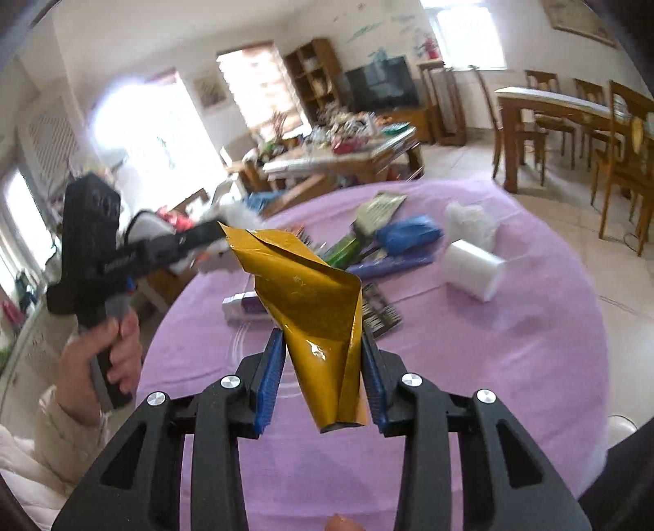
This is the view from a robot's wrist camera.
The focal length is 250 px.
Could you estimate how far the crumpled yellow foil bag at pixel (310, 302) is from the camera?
11.7 centimetres.
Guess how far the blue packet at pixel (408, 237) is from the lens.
26.7 centimetres.
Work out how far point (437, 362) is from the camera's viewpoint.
16.7 centimetres.
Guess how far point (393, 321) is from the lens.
21.2 centimetres.
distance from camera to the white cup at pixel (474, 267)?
18.1 centimetres.
